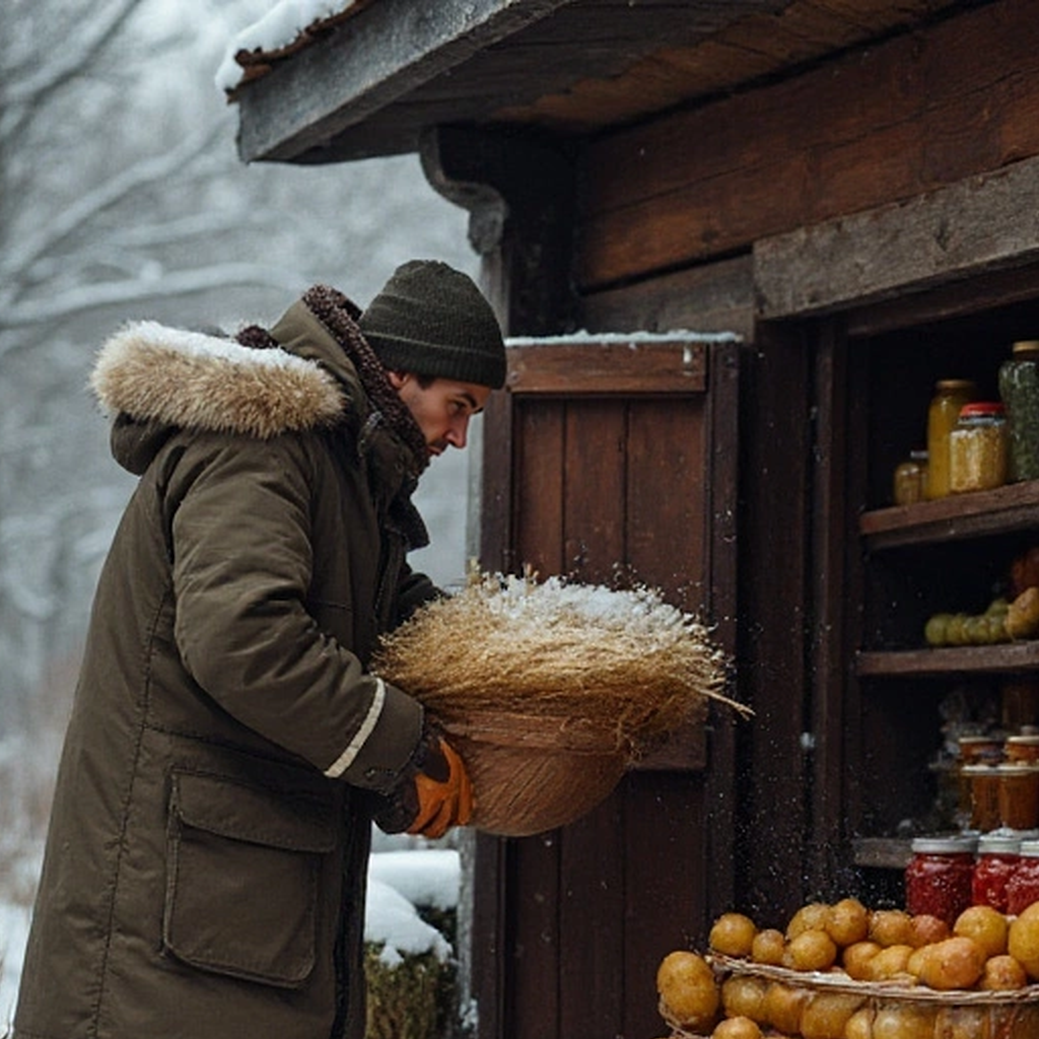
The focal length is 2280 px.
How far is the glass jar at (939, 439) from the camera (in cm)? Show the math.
Edge pixels: (962, 378), (926, 498)
Actual size ≈ 31.9 cm
Apparent size = √((962 − 926)² + (498 − 378)²) = 125 px
Depth = focal length × actual size ÷ apparent size = 2280 × 31.9 ÷ 125 = 581.9 cm
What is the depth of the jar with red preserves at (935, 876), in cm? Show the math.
Edge pixels: (951, 836), (952, 925)
Actual size ≈ 20.7 cm
Apparent size = √((952 − 951)² + (925 − 836)²) = 89 px
Depth = focal length × actual size ÷ apparent size = 2280 × 20.7 ÷ 89 = 530.3 cm
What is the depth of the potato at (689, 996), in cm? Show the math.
Edge pixels: (688, 950), (689, 1031)
Actual size ≈ 19.0 cm
Apparent size = √((689 − 688)² + (1031 − 950)²) = 81 px
Depth = focal length × actual size ÷ apparent size = 2280 × 19.0 ÷ 81 = 534.8 cm
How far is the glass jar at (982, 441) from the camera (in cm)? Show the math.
Edge pixels: (978, 401), (978, 491)
Actual size ≈ 22.5 cm
Apparent size = 491 − 401 = 90 px
Depth = focal length × actual size ÷ apparent size = 2280 × 22.5 ÷ 90 = 570.0 cm
